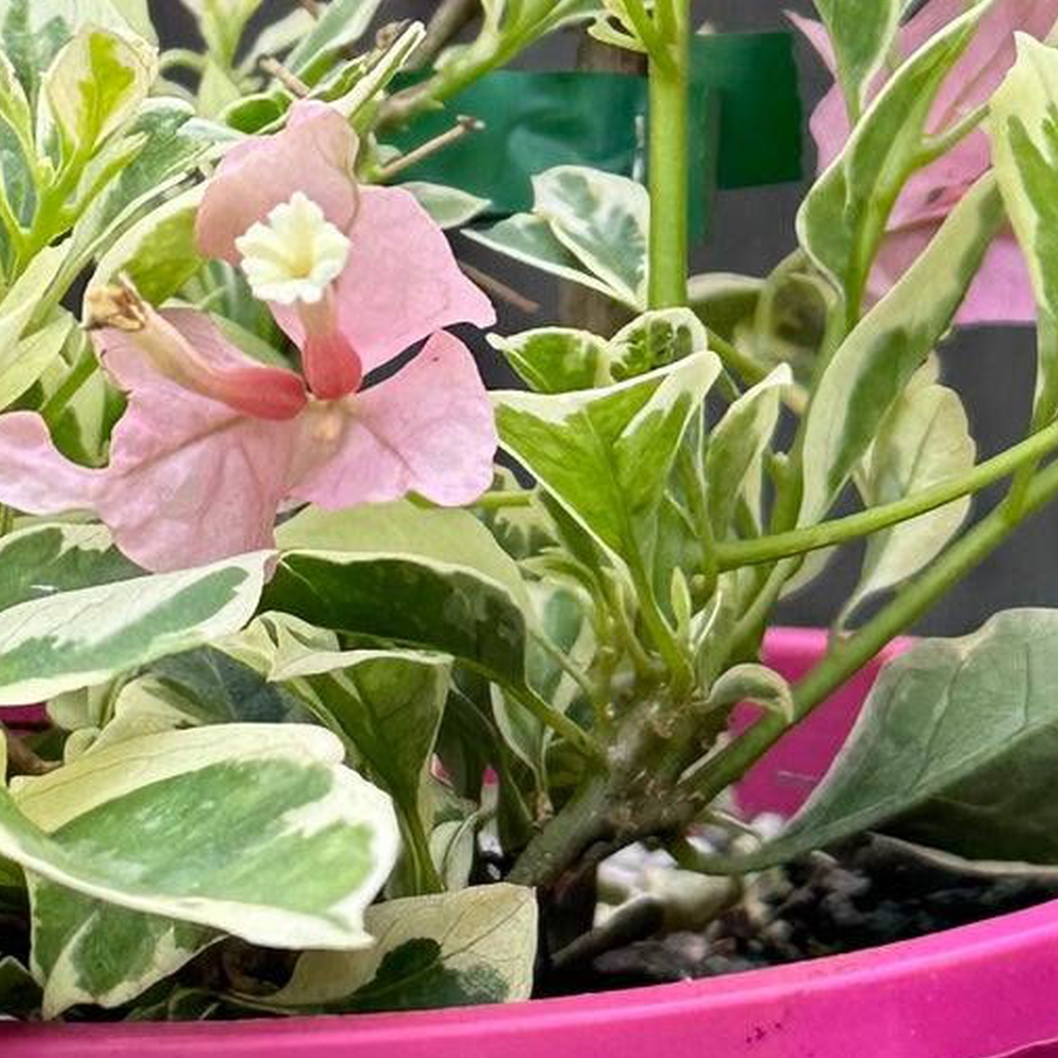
The estimated distance from the pot rim located at (x=571, y=1031) to the pink flower located at (x=262, y=402) is 6.5 cm.
The pot rim is at a depth of 40.6 cm.
From the camera's viewpoint, the farther of the spot at (x=128, y=992) and the spot at (x=1013, y=833) is the spot at (x=1013, y=833).
Judging by eye, the pink flower located at (x=262, y=402) is 42.0 cm from the camera.
The spot at (x=1013, y=833) and the spot at (x=128, y=992) are 11.5 cm apart.
